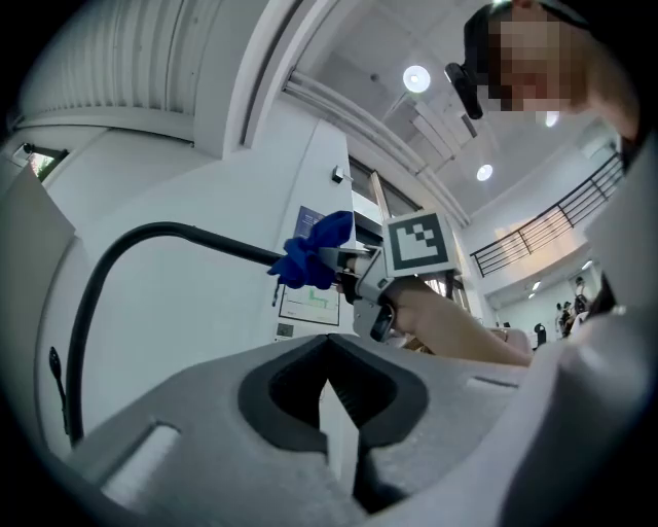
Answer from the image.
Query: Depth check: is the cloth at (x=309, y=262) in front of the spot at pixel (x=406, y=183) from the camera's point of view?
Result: Yes
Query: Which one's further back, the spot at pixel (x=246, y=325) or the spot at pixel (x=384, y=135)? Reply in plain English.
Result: My answer is the spot at pixel (x=384, y=135).
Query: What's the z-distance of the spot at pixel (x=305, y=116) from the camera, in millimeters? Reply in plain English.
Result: Looks like 1787 mm.
